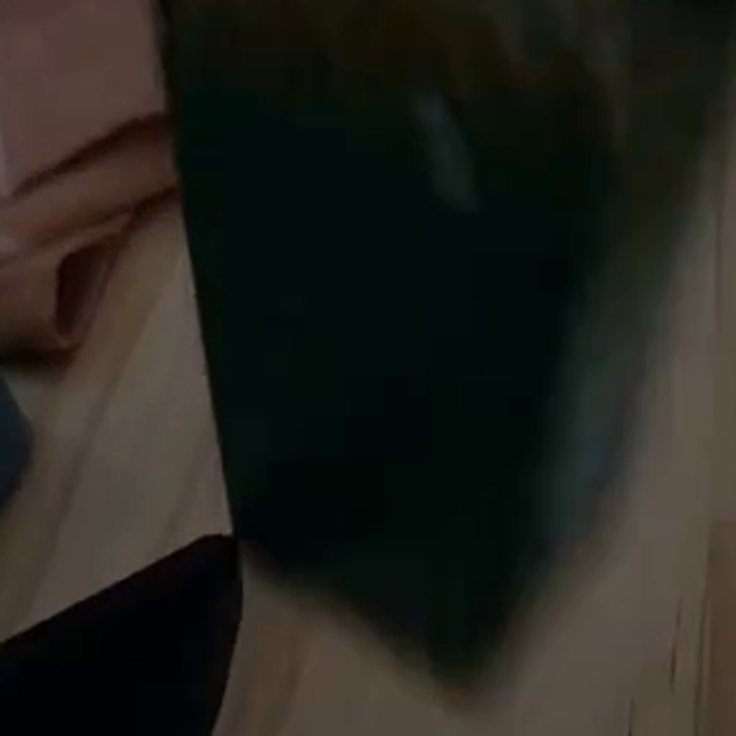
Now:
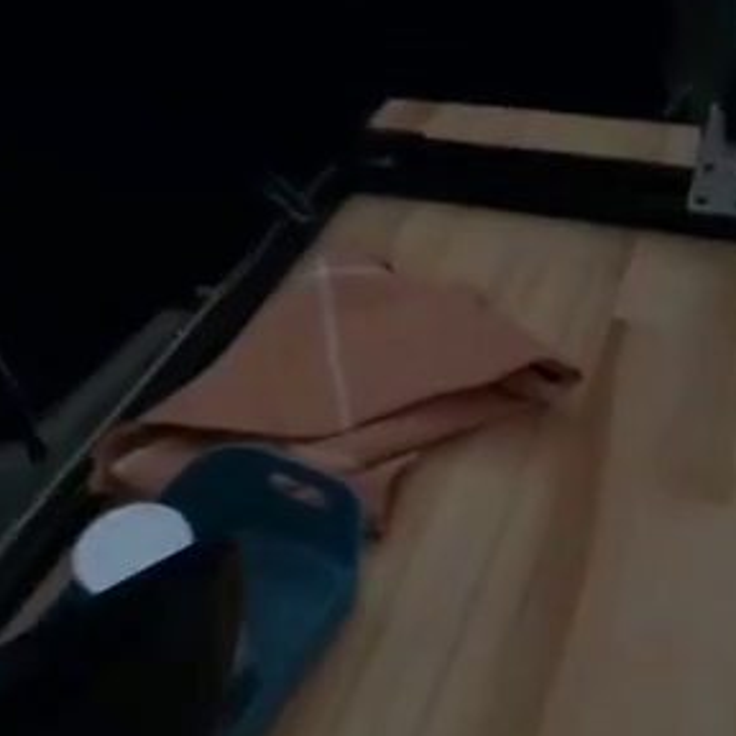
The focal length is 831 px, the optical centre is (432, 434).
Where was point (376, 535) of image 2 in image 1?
[54, 354]
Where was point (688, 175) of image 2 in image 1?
out of view
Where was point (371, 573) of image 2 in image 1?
[56, 412]
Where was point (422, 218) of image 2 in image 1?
out of view
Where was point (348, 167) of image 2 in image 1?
out of view
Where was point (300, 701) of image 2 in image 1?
out of view
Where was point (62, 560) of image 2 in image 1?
out of view
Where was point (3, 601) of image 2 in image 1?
out of view
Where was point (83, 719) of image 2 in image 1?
on the gripper
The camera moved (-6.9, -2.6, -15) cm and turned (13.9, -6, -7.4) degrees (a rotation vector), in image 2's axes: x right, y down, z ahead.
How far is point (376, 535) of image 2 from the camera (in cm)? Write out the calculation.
In image 1: (54, 354)
Lens distortion: small
Corrected for the turn = (54, 354) rotated by (-13.9, 6, 7.4) degrees = (155, 515)
Shift in x = 155 - 376 = -221 px
Pixels from centre = 155 - 432 = -277 px
Depth = (focal length × move right - pixels from centre × move ahead) / shift = (831 × (-6.9) - (-277) × (-15)) / (-221) = (-5733.9 - 4155) / (-221) = -9888.9 / (-221) = 44.7 cm
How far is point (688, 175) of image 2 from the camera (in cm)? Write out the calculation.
In image 1: out of view, so can't triangulate
Depth by eye ≈ 69.2 cm
